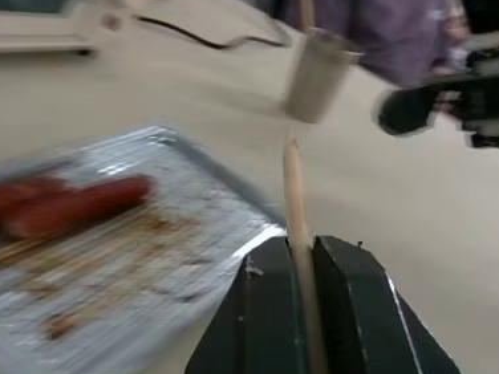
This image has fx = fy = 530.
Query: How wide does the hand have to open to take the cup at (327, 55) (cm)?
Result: 5.0 cm
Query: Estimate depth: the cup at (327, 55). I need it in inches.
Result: 20.0 in
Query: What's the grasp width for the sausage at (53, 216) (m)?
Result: 0.019 m
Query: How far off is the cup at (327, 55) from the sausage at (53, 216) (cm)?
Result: 33.9 cm
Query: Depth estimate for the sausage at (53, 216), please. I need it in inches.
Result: 10.4 in
